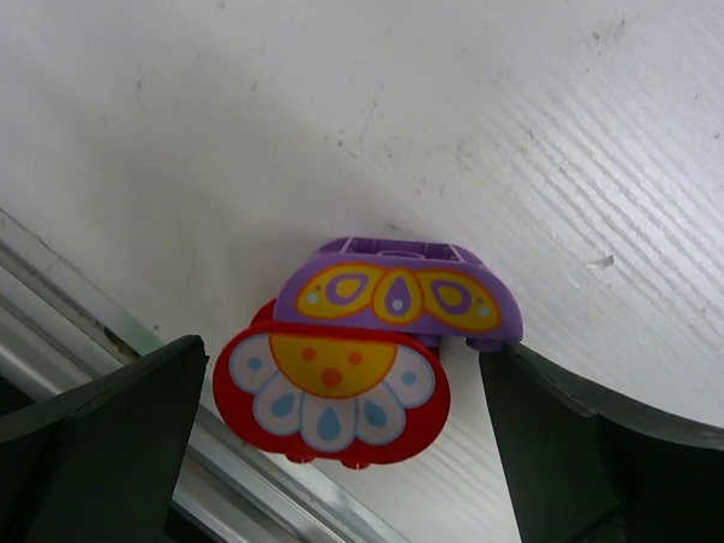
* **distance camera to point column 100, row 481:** 8.8 centimetres.
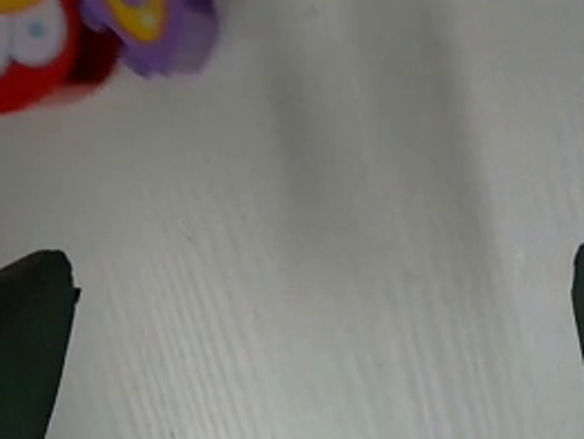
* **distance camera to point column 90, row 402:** 24.5 centimetres.
